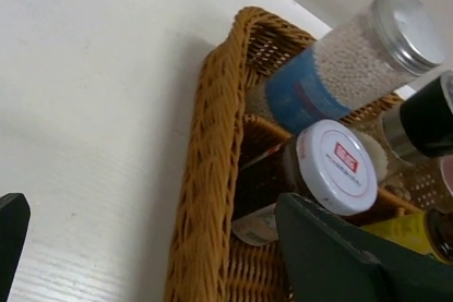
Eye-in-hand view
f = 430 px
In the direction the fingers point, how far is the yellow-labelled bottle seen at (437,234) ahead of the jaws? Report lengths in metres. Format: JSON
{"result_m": 0.049}
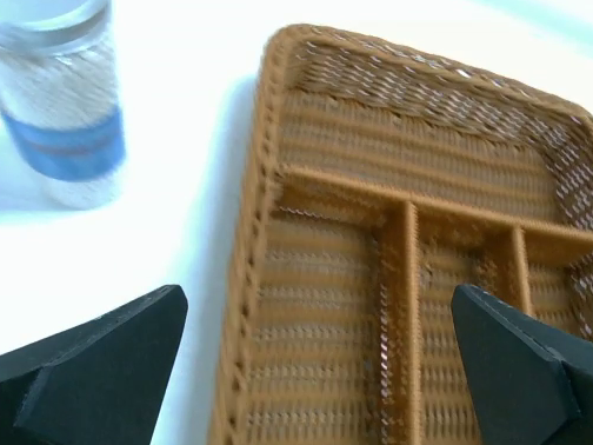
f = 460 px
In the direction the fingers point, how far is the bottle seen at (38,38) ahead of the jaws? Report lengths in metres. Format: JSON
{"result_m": 0.079}
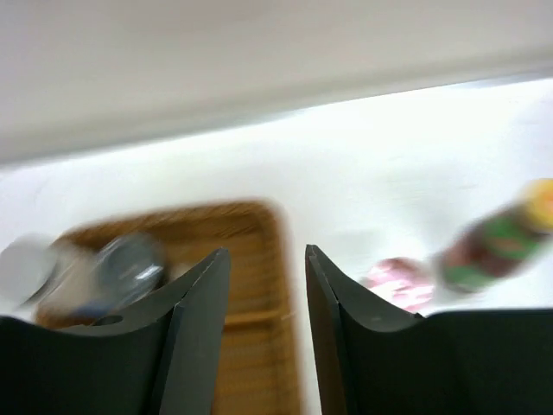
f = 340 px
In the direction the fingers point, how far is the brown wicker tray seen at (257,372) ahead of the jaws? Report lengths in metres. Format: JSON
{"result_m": 0.020}
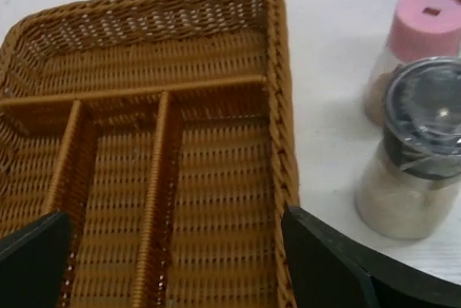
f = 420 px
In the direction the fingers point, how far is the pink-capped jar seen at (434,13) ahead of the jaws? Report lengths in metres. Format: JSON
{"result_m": 0.167}
